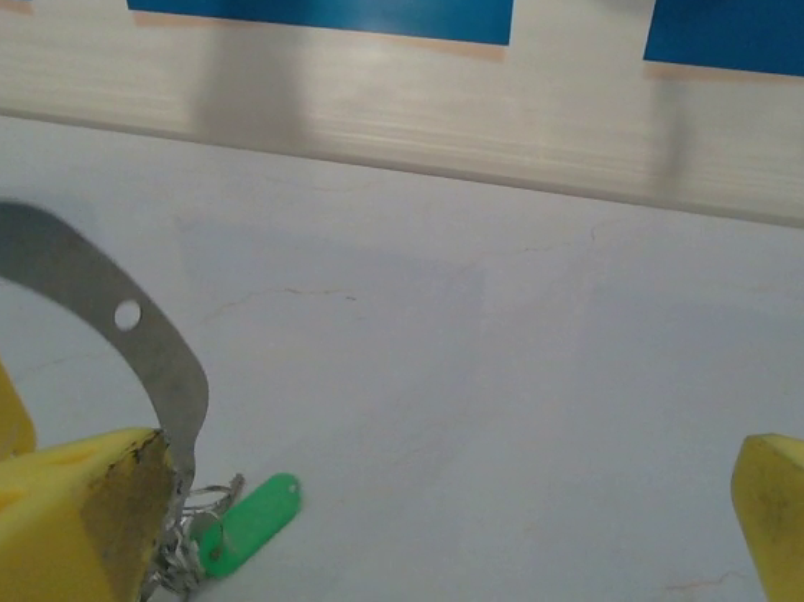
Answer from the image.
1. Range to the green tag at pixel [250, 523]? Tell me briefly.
About 23.8 centimeters.
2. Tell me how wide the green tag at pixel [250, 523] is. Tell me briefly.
2.1 centimeters, roughly.
